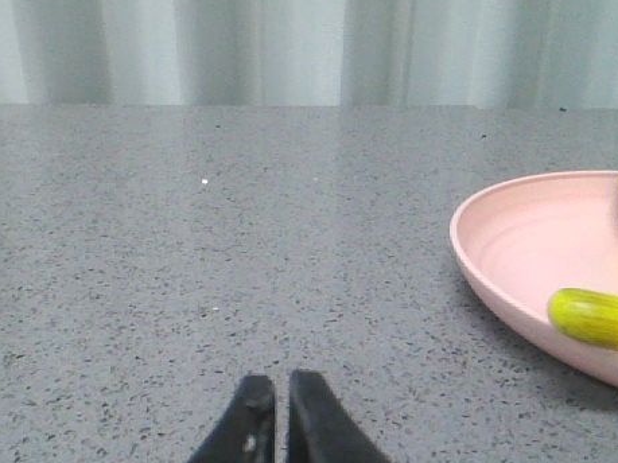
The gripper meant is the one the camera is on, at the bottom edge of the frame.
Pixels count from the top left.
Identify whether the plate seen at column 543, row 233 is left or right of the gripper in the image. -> Right.
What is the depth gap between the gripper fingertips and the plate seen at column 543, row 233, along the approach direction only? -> 0.230 m.
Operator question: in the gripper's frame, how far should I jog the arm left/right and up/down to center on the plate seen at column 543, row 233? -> Right: 0.140 m and down: 0.035 m.
